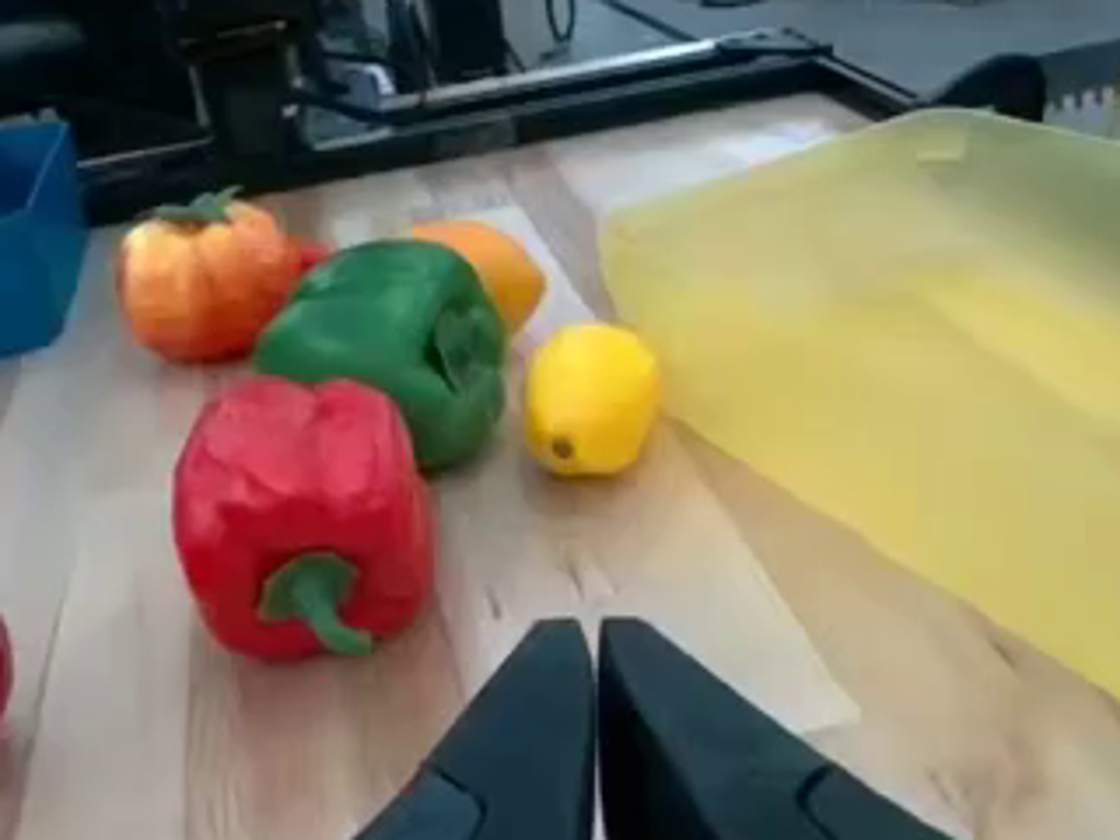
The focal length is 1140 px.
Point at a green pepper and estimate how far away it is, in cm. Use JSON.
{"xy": [386, 320], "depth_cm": 37.7}
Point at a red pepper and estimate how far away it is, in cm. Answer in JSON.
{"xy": [302, 495], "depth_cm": 29.8}
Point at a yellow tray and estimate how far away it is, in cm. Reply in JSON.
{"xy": [908, 299], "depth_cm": 47.9}
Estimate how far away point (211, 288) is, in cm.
48.8
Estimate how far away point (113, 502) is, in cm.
43.0
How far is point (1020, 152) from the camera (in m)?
0.45
